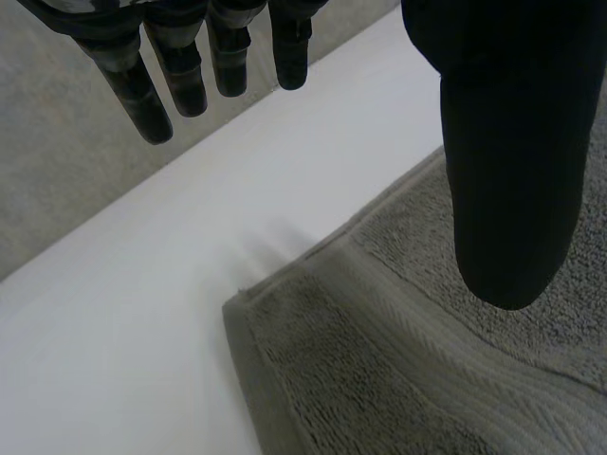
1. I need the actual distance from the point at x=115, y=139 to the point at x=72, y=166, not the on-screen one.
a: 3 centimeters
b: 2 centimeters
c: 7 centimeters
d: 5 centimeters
c
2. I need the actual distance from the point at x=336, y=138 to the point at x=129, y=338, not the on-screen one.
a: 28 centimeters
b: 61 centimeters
a
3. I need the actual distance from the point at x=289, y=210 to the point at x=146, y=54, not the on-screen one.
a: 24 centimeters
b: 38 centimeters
b
